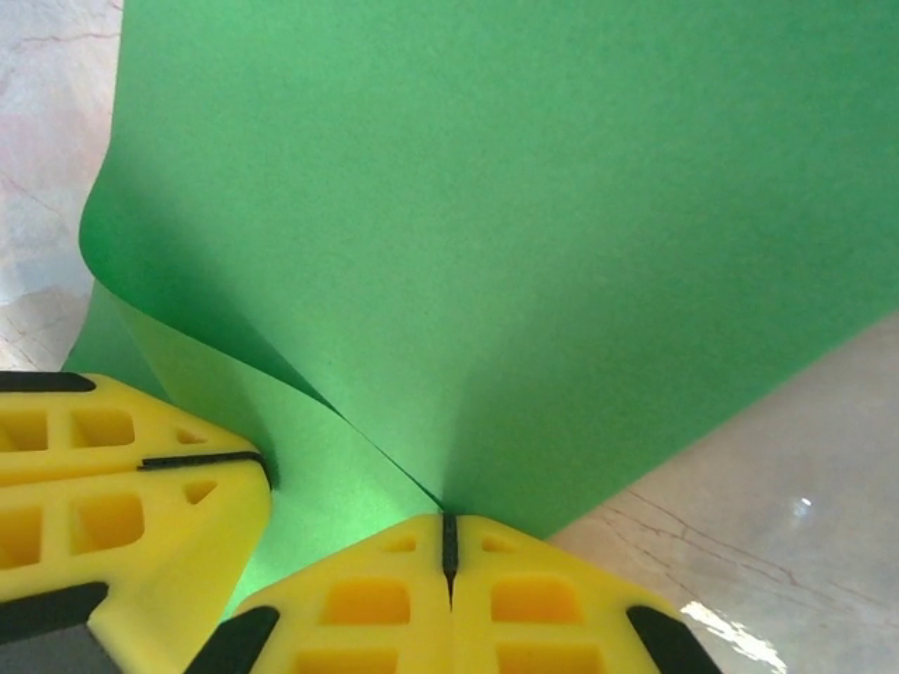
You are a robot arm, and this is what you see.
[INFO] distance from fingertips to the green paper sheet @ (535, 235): 6 cm.
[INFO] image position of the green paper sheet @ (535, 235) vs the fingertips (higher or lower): Higher.
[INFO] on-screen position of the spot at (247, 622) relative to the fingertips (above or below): Below.
